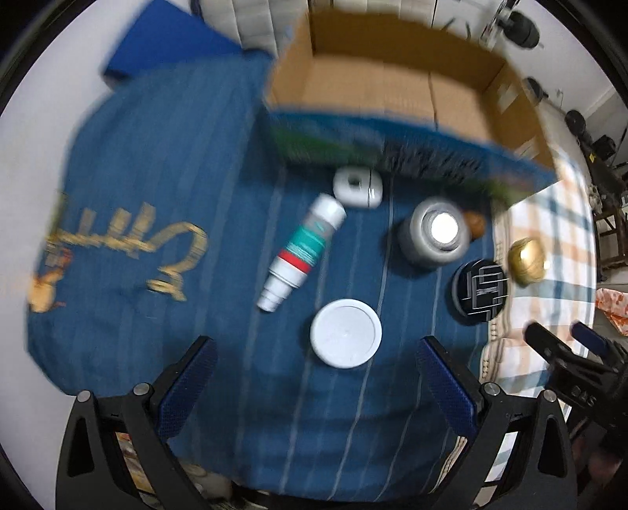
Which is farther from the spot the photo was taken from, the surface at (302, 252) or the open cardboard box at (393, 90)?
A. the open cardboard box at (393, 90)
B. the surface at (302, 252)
A. the open cardboard box at (393, 90)
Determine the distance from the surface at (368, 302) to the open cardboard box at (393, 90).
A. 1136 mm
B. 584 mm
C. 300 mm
C. 300 mm
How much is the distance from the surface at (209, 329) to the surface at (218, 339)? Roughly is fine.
15 mm
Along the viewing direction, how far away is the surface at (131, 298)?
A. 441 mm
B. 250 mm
B. 250 mm
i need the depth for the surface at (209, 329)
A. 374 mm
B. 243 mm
B. 243 mm
